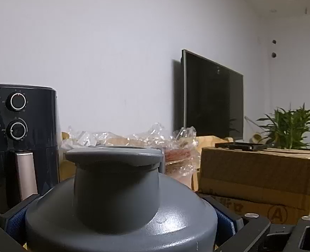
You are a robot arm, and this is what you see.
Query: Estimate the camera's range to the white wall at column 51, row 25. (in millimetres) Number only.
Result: 981
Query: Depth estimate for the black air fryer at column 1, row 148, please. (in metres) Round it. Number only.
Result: 0.43
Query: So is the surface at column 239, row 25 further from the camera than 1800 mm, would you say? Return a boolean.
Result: True
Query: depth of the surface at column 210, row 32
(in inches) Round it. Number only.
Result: 80
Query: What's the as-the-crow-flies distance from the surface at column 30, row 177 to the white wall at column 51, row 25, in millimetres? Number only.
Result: 785
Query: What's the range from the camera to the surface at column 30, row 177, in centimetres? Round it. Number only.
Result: 43
